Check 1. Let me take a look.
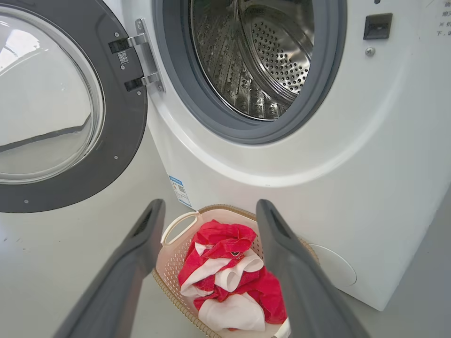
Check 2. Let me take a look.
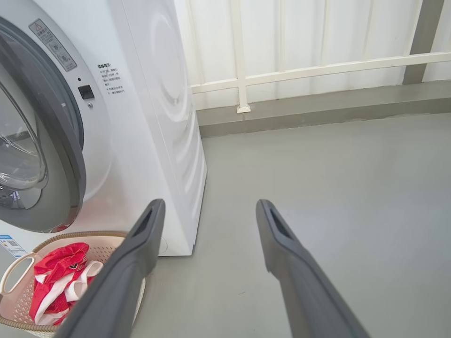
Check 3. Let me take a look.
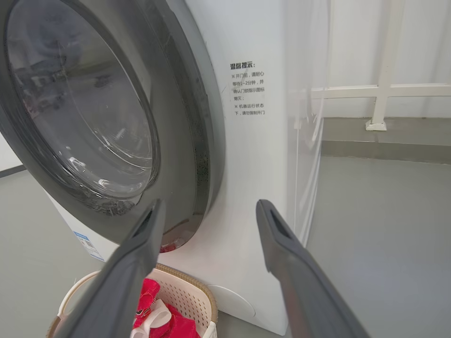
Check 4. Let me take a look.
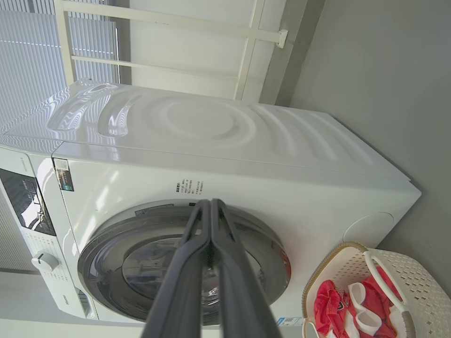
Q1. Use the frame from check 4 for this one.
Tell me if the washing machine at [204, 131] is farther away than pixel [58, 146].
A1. Yes.

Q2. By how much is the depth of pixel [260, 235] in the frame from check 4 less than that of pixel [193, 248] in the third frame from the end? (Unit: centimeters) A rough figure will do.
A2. 22 centimetres.

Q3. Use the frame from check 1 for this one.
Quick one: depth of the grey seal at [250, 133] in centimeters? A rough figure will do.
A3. 43 centimetres.

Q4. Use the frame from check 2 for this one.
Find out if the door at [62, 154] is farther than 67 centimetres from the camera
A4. No.

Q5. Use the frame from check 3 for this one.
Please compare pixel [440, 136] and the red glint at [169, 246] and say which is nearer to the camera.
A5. The red glint at [169, 246].

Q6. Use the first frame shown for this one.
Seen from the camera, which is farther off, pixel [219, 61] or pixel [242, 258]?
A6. Pixel [219, 61].

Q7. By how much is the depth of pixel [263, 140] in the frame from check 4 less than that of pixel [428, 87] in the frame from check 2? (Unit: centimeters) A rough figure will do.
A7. 76 centimetres.

